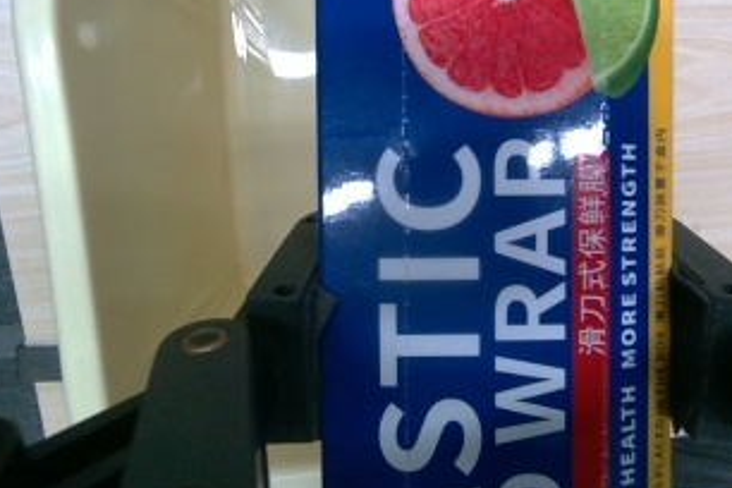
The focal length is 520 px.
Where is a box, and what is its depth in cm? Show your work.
Pixel: (486, 283)
Edges: (319, 210), (671, 210)
Apparent span = 671 - 319 = 352 px
Physical span ≈ 5.4 cm
Distance = focal length * physical span / apparent span = 520 * 5.4 / 352 = 8.0 cm
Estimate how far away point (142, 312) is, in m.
0.170
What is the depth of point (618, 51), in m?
0.079
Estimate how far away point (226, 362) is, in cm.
6.3
